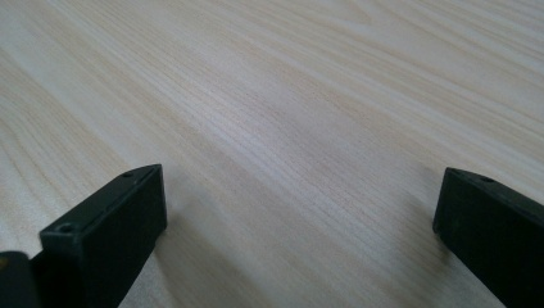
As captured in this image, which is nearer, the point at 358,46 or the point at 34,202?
the point at 34,202

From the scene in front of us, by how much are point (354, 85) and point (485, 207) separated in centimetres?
7.5

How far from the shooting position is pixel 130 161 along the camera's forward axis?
10.9cm

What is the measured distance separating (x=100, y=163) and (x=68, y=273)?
2.74 inches

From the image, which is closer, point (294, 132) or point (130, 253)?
point (130, 253)

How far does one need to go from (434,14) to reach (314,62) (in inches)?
2.94

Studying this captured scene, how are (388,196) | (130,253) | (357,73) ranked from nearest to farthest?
(130,253) → (388,196) → (357,73)

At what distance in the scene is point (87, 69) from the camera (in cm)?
13.1

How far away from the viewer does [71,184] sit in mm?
105

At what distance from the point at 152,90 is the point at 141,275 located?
0.077 meters

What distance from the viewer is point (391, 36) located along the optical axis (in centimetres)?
14.0

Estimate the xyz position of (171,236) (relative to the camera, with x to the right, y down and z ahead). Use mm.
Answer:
(-35, 29, 96)

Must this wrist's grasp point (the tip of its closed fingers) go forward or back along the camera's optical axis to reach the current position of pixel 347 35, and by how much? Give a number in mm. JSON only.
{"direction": "forward", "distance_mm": 28}

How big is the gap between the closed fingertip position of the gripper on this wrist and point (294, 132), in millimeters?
15

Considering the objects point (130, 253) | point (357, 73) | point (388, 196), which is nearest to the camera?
point (130, 253)

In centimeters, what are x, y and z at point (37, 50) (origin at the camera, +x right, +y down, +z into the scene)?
(-11.5, -5.1, 13.7)

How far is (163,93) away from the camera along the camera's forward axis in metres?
0.124

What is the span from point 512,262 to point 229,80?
4.47 inches

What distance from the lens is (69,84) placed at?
127mm

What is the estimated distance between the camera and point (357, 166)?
10.8 centimetres

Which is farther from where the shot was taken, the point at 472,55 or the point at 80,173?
the point at 472,55

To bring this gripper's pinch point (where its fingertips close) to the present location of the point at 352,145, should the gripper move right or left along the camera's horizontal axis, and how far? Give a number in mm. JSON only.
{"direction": "right", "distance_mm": 24}

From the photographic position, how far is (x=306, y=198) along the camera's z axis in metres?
0.102

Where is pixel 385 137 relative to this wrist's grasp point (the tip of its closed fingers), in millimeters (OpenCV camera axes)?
(38, -13, 1)

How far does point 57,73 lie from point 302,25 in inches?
4.76

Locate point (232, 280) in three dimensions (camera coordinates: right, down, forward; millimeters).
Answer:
(-13, 41, 90)

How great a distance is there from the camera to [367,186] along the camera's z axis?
104mm
